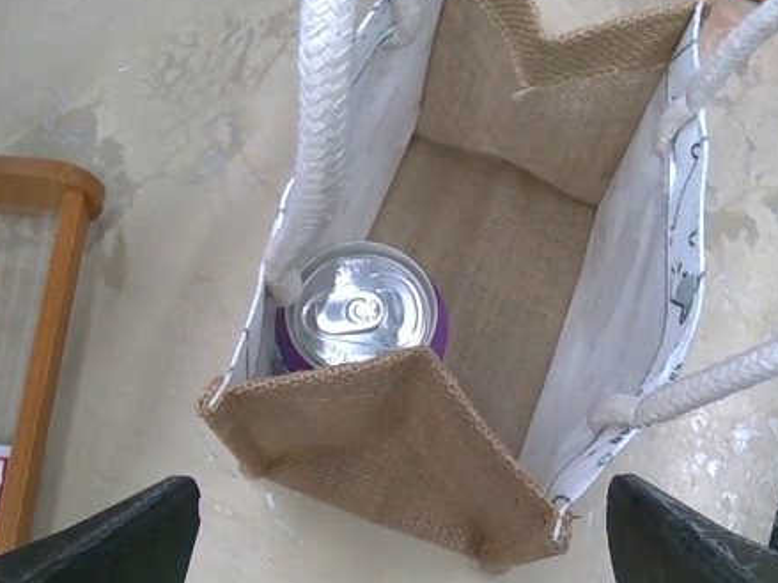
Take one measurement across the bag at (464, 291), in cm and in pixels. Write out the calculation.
Physical size ≈ 23.3 cm
Opposite edges: (408, 532), (533, 0)
Apparent size = √((533 − 408)² + (532 − 0)²) = 546 px
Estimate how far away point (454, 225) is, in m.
0.385
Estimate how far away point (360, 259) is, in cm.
25.4
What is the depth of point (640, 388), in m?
0.227
